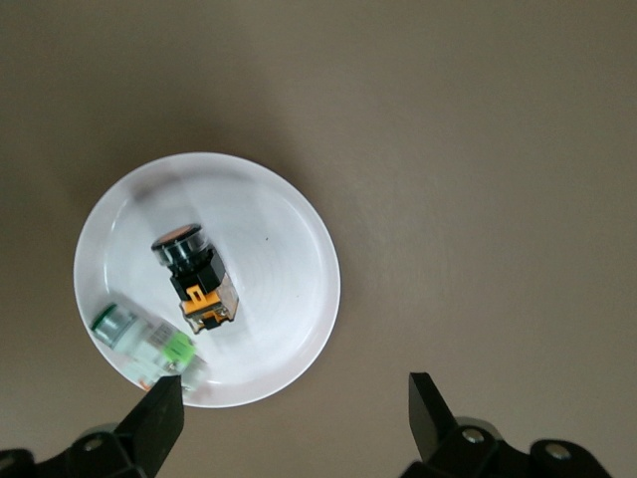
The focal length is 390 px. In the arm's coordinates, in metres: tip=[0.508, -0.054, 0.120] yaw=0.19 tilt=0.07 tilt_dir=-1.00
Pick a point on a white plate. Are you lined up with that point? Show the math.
White plate: pixel (271, 238)
Going straight down, the gripper lands at: (300, 292)
Offset right in the image ≈ -0.021 m
Offset up in the image ≈ 0.041 m
Image right, in the arm's axes = (cos(yaw), sin(yaw)) = (cos(0.19), sin(0.19)) = (0.982, 0.189)
Image up, in the arm's axes = (-sin(yaw), cos(yaw)) = (-0.189, 0.982)
Move = offset right × image right + offset up × image up = -0.021 × (0.982, 0.189) + 0.041 × (-0.189, 0.982) = (-0.028, 0.036) m
New position = tip + move = (0.508, -0.054) + (-0.028, 0.036) = (0.480, -0.018) m
Length of the move = √((-0.028)² + 0.036²) = 0.046 m
Lined up (within 0.02 m)? 0.046 ≥ 0.02, so no
